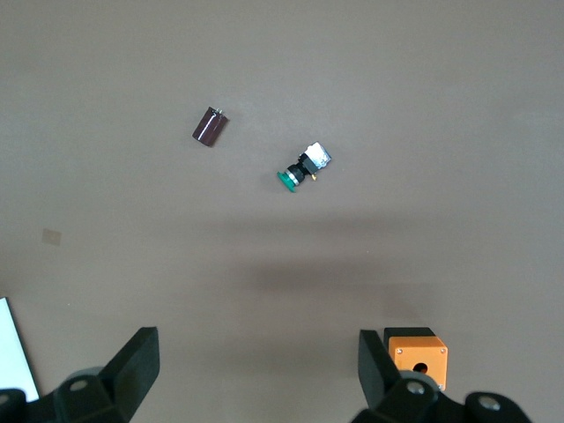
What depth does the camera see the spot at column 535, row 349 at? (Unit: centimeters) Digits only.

56.0

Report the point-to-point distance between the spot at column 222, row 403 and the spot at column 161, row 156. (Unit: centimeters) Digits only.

42.8

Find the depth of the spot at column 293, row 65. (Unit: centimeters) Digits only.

50.3

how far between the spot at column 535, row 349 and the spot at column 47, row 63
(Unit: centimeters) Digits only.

89.7

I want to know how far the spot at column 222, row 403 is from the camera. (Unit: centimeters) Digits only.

58.4

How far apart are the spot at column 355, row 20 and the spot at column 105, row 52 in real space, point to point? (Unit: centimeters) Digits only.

37.4

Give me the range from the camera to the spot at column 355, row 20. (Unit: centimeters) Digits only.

49.2

